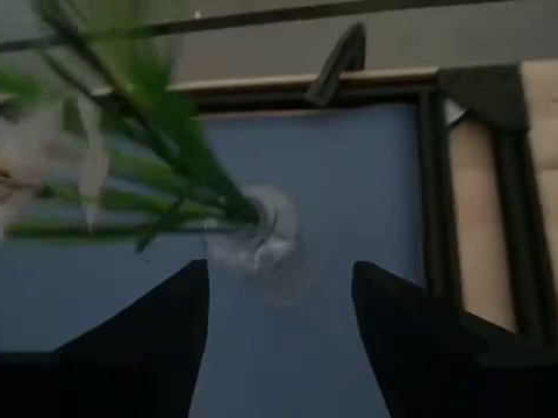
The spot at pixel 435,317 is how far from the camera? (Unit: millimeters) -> It's about 73 mm away.
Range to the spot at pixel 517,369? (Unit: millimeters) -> Close to 53 mm.
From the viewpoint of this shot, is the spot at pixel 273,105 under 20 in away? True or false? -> True.
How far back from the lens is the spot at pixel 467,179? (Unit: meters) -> 0.294 m or so.
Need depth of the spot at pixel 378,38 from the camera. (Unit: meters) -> It's about 1.429 m away.
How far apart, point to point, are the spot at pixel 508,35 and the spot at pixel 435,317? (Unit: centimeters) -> About 160.3 cm.
